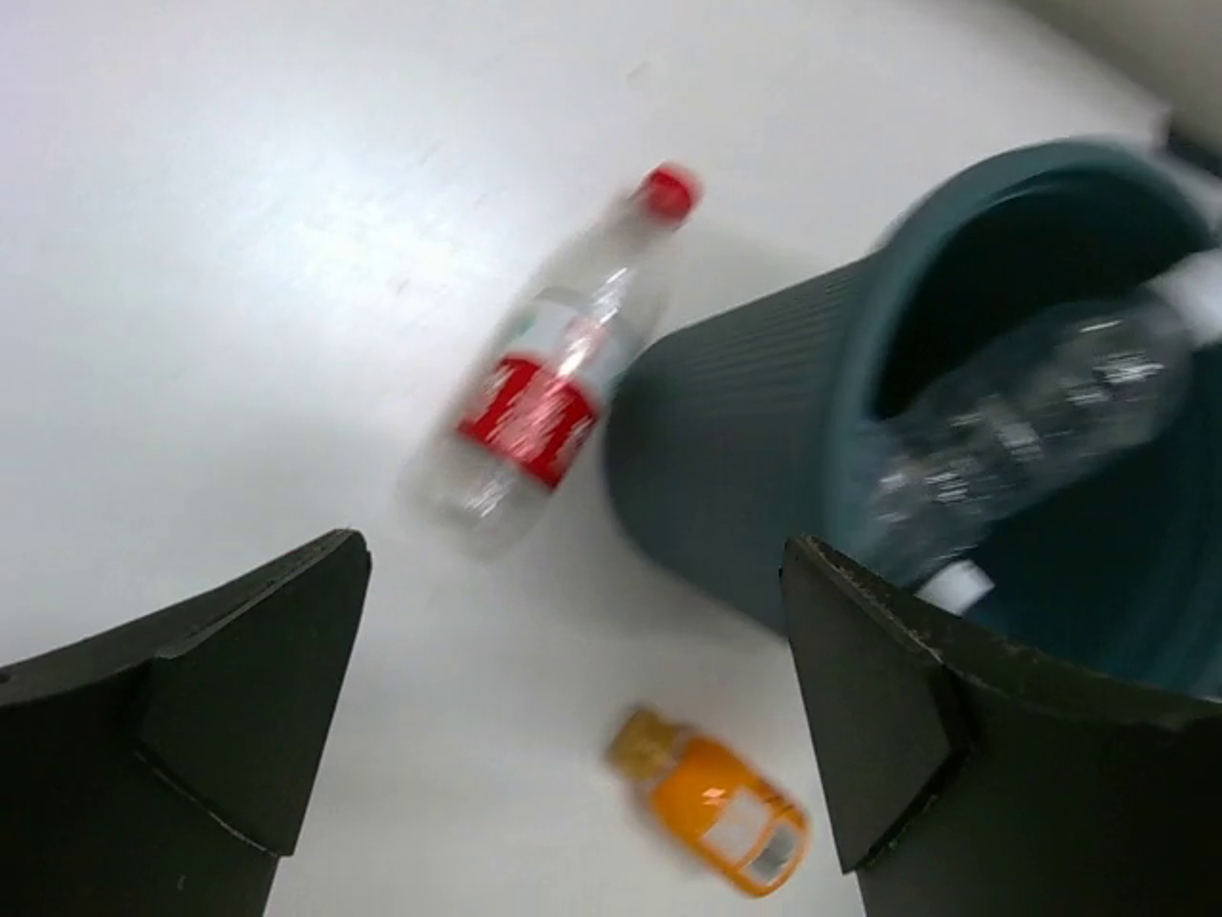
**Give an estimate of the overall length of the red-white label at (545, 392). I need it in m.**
About 0.081 m

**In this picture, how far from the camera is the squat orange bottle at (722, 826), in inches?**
About 16.7 in

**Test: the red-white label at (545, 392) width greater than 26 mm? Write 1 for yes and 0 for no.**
1

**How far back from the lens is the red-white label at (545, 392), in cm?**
About 37.3 cm

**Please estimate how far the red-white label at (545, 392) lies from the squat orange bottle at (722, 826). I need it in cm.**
About 26.5 cm

